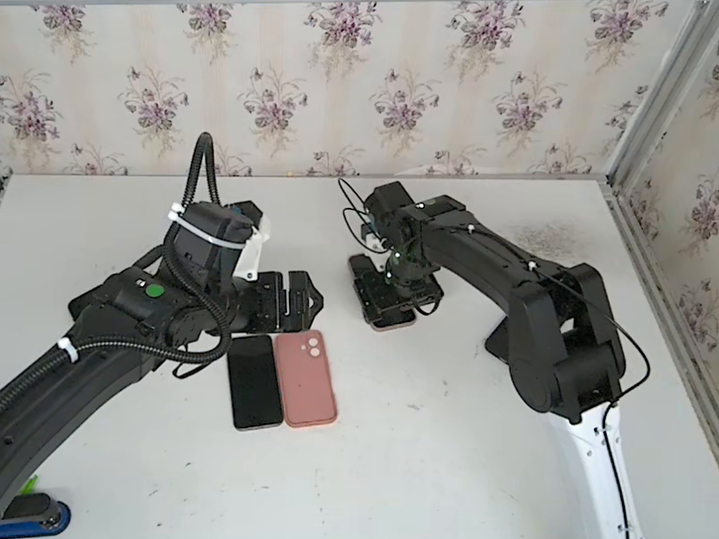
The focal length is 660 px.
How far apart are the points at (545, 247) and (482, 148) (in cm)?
22.9
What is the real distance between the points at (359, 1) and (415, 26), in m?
0.101
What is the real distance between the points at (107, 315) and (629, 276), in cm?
92.2
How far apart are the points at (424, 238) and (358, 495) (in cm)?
35.3
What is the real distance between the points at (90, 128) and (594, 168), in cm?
96.3
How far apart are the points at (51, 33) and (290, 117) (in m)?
0.426
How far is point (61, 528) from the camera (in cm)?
82.8
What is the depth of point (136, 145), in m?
1.225
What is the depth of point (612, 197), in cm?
126.7
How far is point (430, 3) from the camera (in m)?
1.062
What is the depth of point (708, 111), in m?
1.055
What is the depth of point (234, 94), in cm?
117.0
